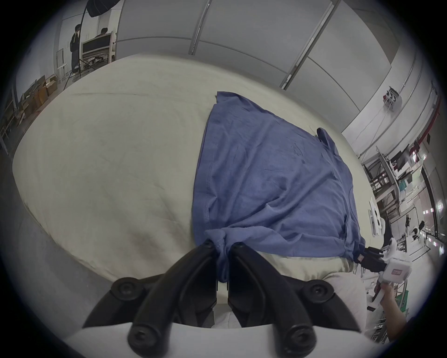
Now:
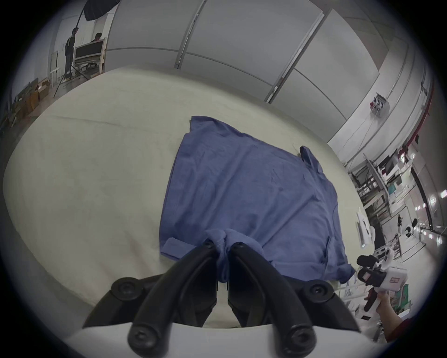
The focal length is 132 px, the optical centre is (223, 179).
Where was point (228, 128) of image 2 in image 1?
[251, 104]
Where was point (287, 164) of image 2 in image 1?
[307, 142]
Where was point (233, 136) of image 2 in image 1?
[257, 111]
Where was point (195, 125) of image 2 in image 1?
[221, 99]
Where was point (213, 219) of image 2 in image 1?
[247, 177]
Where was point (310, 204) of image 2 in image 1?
[328, 181]
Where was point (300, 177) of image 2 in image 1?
[319, 155]
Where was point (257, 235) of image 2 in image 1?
[286, 198]
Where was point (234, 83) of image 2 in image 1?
[248, 70]
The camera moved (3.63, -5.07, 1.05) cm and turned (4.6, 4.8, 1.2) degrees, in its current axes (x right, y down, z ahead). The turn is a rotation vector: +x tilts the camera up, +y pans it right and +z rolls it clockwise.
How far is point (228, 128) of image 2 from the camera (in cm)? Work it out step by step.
Same point in image 1: (251, 104)
Lens distortion: too large to triangulate
Depth by eye ~ 36.4 cm
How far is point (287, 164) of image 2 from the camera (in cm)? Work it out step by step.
Same point in image 1: (307, 142)
Lens distortion: too large to triangulate
Depth by eye ~ 39.6 cm
